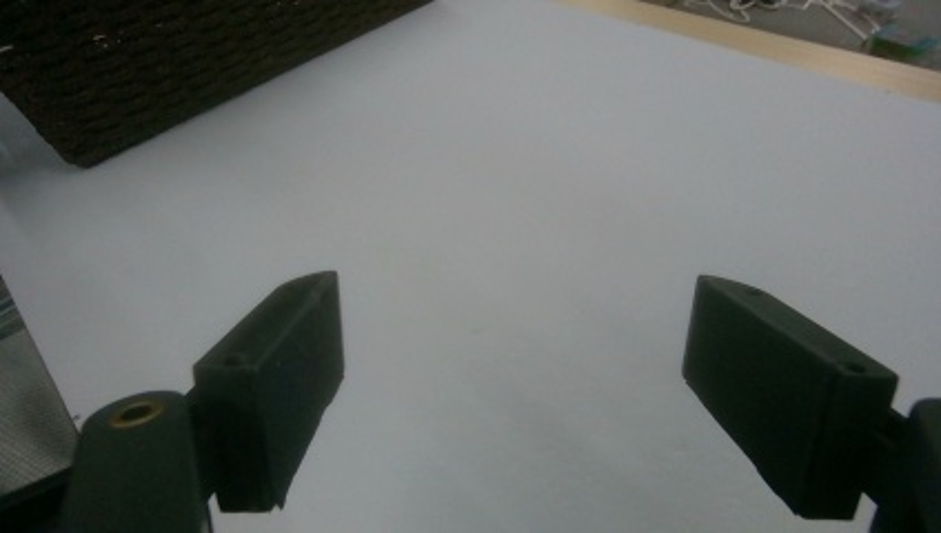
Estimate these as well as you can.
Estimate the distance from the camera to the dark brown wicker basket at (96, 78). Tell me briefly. That's 32.6cm.
